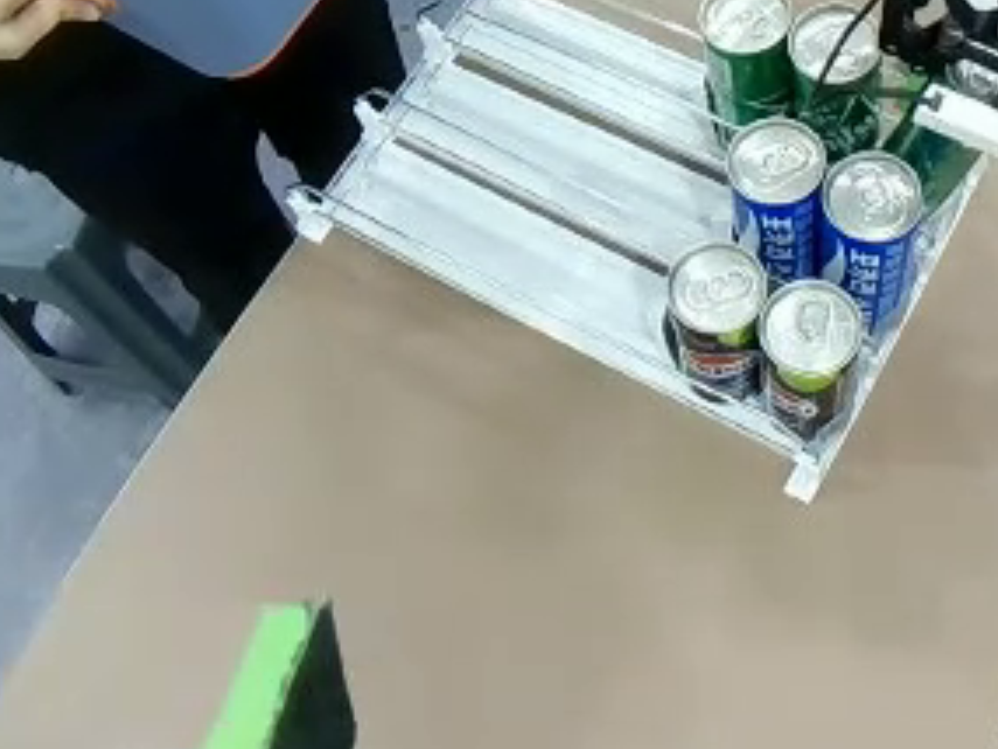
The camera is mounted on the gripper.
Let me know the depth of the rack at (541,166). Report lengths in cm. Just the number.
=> 81.6
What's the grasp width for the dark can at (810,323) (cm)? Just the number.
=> 4.5
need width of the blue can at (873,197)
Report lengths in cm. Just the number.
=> 4.7
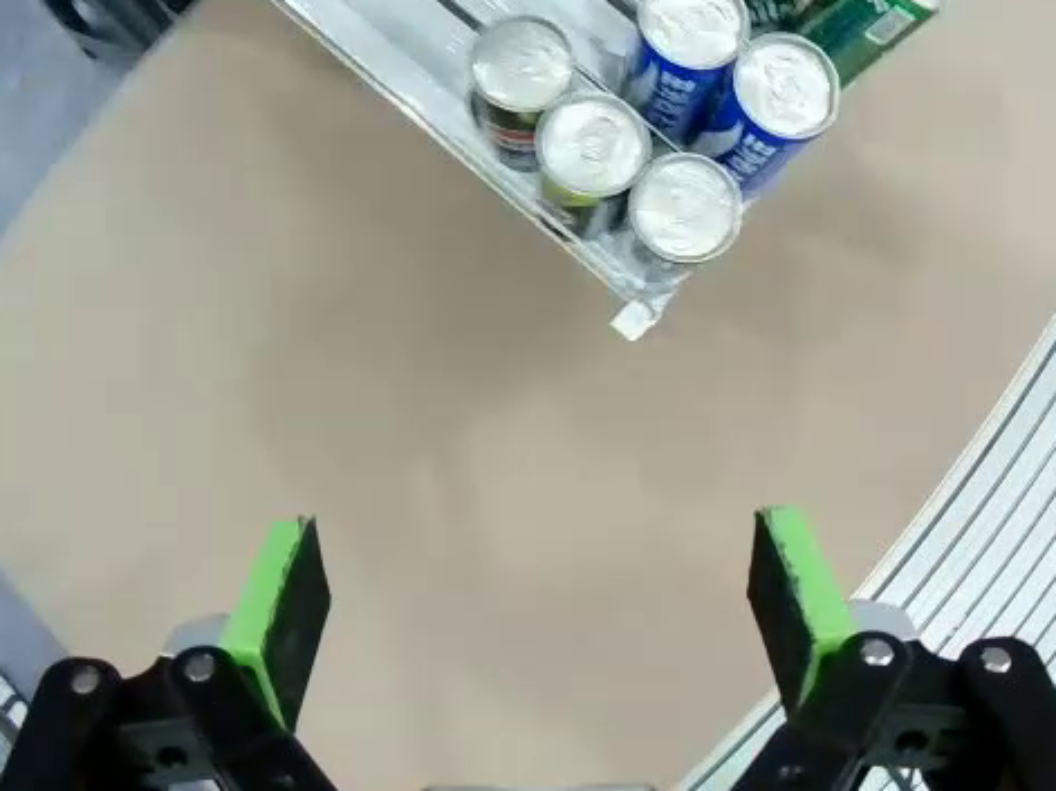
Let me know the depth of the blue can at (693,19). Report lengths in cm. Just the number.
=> 36.2
